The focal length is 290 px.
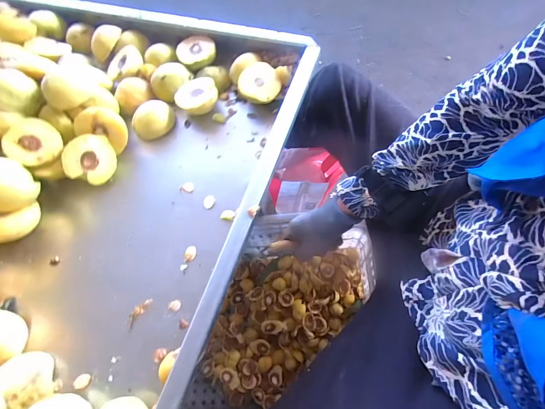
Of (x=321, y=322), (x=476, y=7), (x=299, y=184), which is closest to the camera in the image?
(x=299, y=184)

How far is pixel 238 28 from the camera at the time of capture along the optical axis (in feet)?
1.596

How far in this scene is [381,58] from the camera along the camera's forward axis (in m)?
0.968

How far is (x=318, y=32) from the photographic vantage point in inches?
39.14

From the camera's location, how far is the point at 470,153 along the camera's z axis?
318 mm

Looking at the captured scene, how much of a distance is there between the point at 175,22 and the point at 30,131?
0.287 metres

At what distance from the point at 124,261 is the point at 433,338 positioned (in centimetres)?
39.4

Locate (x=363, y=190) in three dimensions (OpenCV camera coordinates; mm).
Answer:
(123, -19, 385)

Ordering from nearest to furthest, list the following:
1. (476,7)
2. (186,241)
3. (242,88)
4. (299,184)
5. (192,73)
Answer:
(186,241) → (242,88) → (192,73) → (299,184) → (476,7)

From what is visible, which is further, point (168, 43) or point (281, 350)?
point (281, 350)

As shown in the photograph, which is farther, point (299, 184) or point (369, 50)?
point (369, 50)

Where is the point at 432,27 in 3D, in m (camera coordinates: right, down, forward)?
(0.565, -0.622, 0.957)

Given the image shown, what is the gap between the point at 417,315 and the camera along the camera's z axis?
343 mm

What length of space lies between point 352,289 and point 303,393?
328 mm

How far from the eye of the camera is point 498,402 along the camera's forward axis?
263 millimetres

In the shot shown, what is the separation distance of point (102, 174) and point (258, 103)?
0.843 feet

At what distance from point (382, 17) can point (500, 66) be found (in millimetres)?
945

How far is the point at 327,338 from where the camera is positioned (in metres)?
0.632

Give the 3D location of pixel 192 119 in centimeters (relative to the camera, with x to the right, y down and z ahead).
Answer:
(-13.2, -14.2, 49.4)

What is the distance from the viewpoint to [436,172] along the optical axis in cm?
34.5

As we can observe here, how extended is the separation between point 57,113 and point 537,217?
59.8 centimetres

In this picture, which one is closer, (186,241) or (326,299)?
(186,241)

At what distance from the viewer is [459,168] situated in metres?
0.337
